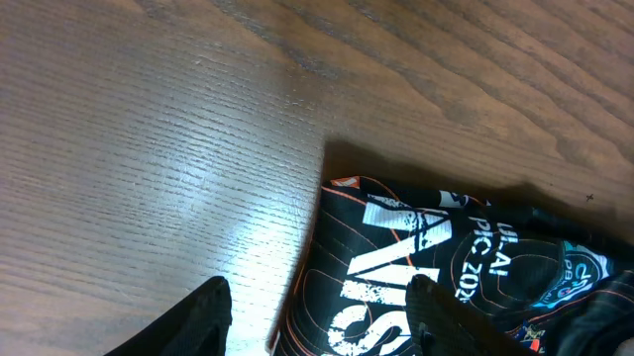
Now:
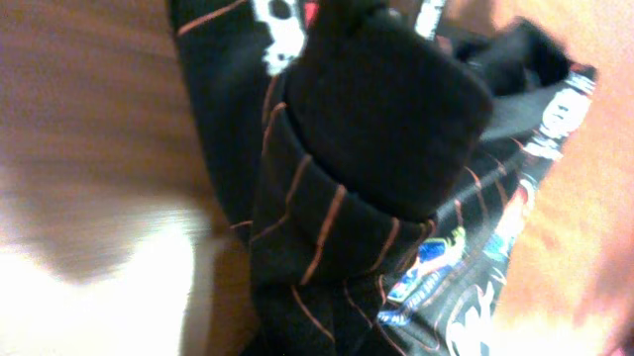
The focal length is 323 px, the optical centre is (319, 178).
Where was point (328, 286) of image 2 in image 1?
moved
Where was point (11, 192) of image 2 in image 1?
out of view
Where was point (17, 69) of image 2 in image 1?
out of view
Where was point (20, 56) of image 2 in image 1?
out of view
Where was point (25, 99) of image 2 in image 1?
out of view
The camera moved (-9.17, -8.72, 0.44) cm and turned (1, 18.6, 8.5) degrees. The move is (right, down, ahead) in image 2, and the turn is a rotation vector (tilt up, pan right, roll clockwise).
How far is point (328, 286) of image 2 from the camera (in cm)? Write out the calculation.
In image 1: it moved, so can't triangulate
Depth ≈ 6.7 cm
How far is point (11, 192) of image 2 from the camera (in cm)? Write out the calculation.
In image 1: out of view, so can't triangulate
Depth ≈ 8.0 cm
